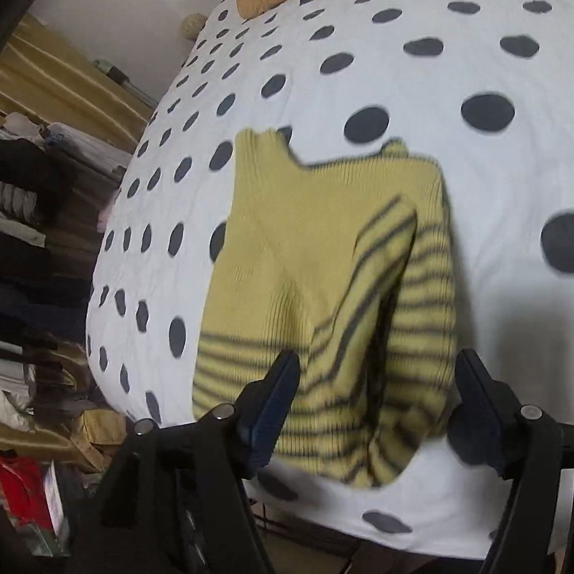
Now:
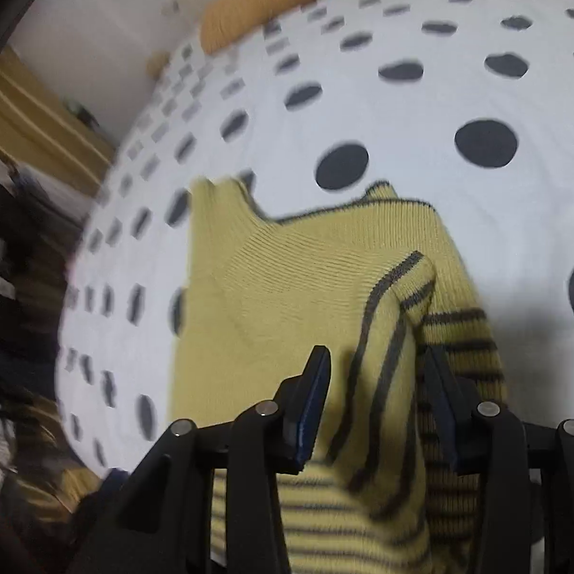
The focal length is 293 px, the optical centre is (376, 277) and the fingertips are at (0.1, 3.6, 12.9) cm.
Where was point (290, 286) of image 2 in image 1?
[312, 222]
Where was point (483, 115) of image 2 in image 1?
[488, 88]
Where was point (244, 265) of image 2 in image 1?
[277, 204]
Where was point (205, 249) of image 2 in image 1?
[245, 188]
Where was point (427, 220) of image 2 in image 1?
[427, 174]
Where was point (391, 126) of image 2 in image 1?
[410, 93]
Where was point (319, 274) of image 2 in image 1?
[337, 213]
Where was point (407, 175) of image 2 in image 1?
[419, 134]
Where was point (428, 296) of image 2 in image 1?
[416, 237]
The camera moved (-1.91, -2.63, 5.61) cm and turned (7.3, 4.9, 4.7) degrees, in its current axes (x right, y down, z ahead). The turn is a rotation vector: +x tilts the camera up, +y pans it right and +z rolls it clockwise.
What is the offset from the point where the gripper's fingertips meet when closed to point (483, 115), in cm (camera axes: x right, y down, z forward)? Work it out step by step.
Same point in image 1: (488, 88)
Lens distortion: too large to triangulate
Estimated depth: about 25.5 cm
Right of the camera: about 10.9 cm
Down from the camera: about -16.7 cm
From the fingertips = (right, down, depth) - fingertips = (10.9, -16.7, 25.5) - (0.1, 3.6, 12.9) = (10.8, -20.3, 12.6) cm
Between the fingers? no
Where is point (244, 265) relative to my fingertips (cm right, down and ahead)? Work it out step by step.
Same point in image 1: (277, 204)
Lens distortion: too large to triangulate
Estimated depth: about 22.3 cm
Right of the camera: about -10.9 cm
Down from the camera: about -1.0 cm
From the fingertips = (right, down, depth) - fingertips = (-10.9, -1.0, 22.3) - (0.1, 3.6, 12.9) = (-11.0, -4.6, 9.4) cm
Between the fingers? no
